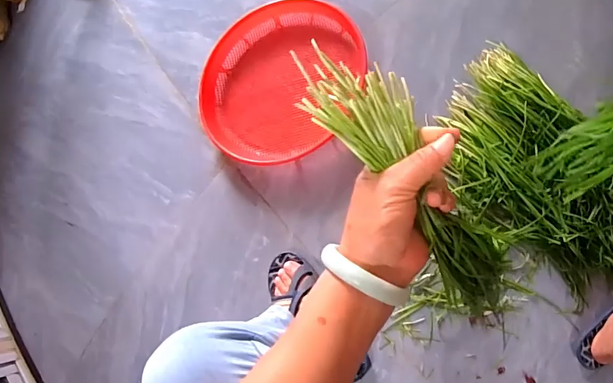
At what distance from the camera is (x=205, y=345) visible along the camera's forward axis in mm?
365

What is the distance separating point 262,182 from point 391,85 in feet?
1.748

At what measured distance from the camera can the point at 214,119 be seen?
0.868 metres

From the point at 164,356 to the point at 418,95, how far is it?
60.8 centimetres

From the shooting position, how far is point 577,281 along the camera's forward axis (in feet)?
2.021

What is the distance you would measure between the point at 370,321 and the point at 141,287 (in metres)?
0.768

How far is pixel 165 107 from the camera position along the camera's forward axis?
3.162 feet

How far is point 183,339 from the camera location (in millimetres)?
368

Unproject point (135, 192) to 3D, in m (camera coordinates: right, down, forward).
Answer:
(-0.408, -0.005, 0.961)

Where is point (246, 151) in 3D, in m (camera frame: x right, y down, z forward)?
(-0.120, -0.079, 0.841)

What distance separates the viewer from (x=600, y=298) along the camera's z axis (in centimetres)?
61.1

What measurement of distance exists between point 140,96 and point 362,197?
2.833 feet

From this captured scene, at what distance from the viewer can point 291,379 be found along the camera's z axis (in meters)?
0.288

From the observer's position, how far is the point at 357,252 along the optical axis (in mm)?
302

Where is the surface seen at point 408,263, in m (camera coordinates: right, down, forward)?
(0.077, 0.055, 0.316)

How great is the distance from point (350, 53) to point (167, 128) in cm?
44.3

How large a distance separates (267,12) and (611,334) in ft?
2.924

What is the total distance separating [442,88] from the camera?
0.742 metres
